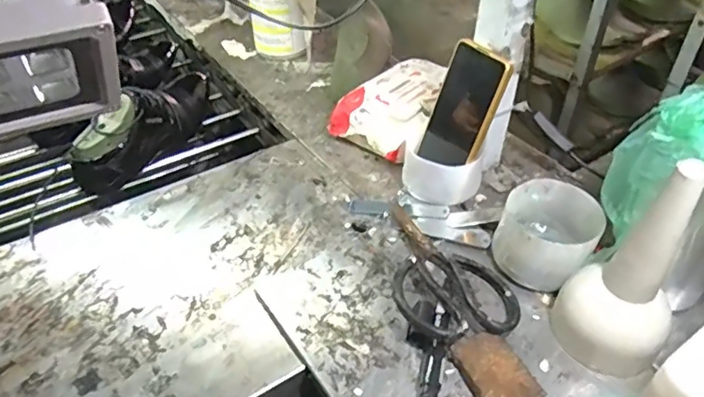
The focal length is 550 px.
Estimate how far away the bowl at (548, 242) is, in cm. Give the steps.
Edges: (572, 184), (521, 286)
True span across the line of sight ~ 10.8 cm
Span in pixels = sqrt((572 - 521)**2 + (286 - 184)**2) = 114 px
Distance = focal length * true span / span in pixels = 550 * 10.8 / 114 = 52.1 cm
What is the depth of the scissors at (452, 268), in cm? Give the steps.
Edges: (390, 215), (519, 309)
True span across the line of sight ~ 14.8 cm
Span in pixels = sqrt((519 - 390)**2 + (309 - 215)**2) = 160 px
Distance = focal length * true span / span in pixels = 550 * 14.8 / 160 = 50.9 cm
